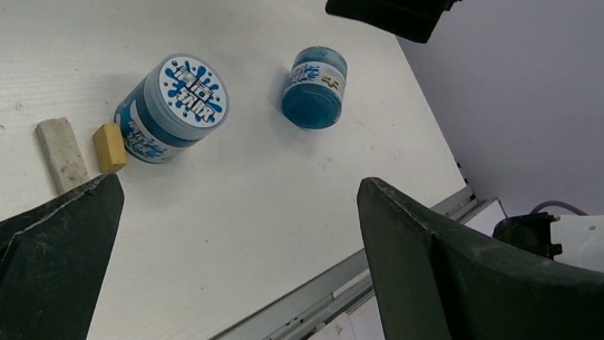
Looking at a see-through print of this image from the printed side, is the grey eraser to the right or left of the splash-print lid?
left
Seen from the camera, does reaching the grey eraser from its right put the hand between the splash-print lid and the grey eraser?
yes
